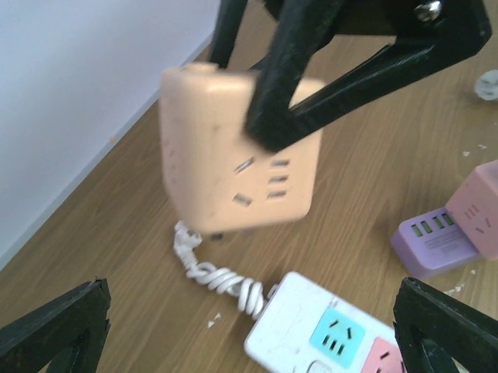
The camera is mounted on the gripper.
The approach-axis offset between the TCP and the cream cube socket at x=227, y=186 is 2.8 centimetres.
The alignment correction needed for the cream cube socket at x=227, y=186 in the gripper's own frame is 0.8 centimetres left and 2.6 centimetres up.
